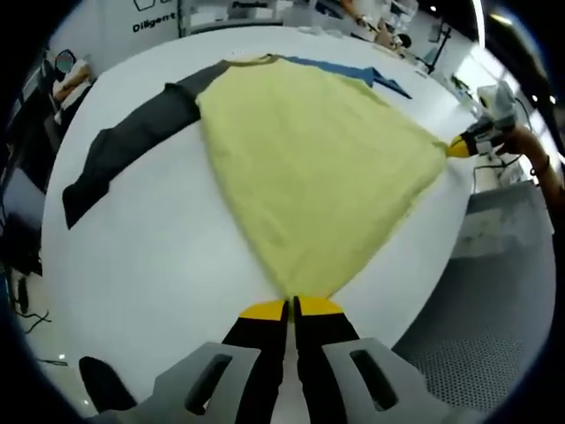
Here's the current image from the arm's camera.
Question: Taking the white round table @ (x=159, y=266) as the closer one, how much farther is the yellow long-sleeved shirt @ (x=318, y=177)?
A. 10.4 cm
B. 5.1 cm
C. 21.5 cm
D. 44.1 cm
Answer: B. 5.1 cm

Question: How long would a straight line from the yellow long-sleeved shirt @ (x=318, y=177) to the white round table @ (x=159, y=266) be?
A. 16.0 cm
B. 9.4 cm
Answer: A. 16.0 cm

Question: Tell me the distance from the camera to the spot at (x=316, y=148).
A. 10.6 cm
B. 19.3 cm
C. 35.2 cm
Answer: B. 19.3 cm

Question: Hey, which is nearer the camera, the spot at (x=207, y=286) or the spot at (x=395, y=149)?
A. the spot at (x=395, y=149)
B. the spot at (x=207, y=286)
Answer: B. the spot at (x=207, y=286)

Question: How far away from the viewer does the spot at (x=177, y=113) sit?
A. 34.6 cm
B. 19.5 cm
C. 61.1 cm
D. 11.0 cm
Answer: B. 19.5 cm

